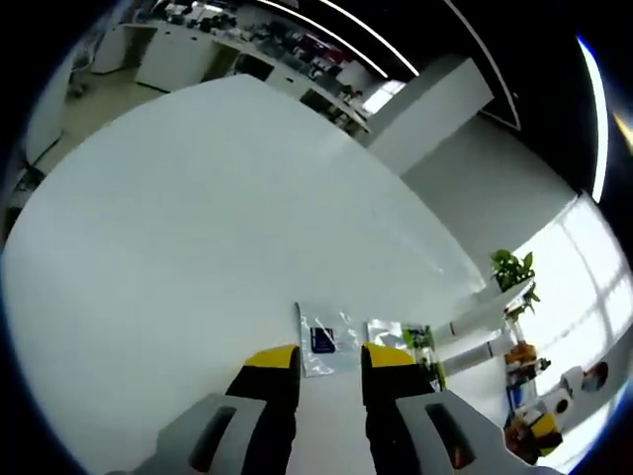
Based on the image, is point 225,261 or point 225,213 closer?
point 225,261

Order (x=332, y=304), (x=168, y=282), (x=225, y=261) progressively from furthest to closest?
(x=332, y=304)
(x=225, y=261)
(x=168, y=282)

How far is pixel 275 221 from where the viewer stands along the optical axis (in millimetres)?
203

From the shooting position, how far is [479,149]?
7.880 feet

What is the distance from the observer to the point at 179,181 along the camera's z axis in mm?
146

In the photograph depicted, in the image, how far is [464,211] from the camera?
243.5cm

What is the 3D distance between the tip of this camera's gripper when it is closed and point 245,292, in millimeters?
61

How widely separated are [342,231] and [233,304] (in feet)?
0.60

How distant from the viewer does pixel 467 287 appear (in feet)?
2.33

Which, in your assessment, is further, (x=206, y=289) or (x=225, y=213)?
(x=225, y=213)

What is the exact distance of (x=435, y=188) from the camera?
2.95 metres

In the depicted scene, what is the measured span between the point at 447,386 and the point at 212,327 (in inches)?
13.26

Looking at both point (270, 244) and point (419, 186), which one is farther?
point (419, 186)

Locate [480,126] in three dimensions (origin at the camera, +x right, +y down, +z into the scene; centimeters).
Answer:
(268.0, -216.5, 243.1)

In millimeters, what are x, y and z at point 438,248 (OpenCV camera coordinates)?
(394, -5, 664)

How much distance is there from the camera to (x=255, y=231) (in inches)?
7.05

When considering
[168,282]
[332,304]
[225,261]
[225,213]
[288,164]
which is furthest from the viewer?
[288,164]

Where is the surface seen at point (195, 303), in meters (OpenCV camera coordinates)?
(-0.083, 0.033, 0.111)

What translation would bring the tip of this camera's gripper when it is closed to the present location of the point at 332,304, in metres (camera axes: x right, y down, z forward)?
(0.008, 0.000, 0.067)

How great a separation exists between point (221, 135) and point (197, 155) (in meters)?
0.07

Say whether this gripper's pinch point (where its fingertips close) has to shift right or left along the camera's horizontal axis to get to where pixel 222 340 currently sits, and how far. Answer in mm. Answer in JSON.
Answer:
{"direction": "left", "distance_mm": 62}

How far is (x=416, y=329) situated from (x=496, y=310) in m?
0.13

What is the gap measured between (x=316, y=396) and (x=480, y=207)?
305.8 cm

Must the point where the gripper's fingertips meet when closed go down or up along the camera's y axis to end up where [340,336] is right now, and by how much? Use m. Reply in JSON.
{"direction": "down", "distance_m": 0.026}

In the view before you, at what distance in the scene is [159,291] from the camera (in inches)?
3.84

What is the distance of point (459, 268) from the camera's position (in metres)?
0.80

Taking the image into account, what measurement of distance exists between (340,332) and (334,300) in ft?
0.11
